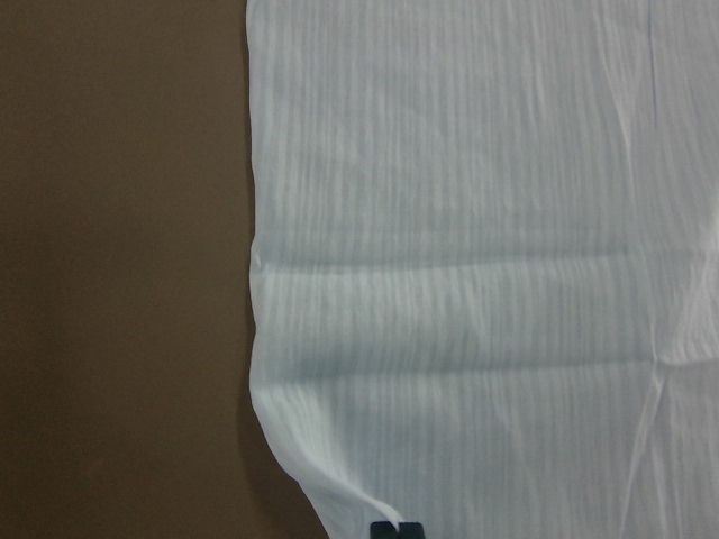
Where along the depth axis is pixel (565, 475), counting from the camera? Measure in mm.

189

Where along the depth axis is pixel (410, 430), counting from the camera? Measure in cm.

19

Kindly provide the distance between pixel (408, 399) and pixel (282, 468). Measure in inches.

2

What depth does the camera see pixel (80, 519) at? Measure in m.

0.17

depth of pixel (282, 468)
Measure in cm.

18

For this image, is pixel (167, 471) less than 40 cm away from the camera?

yep

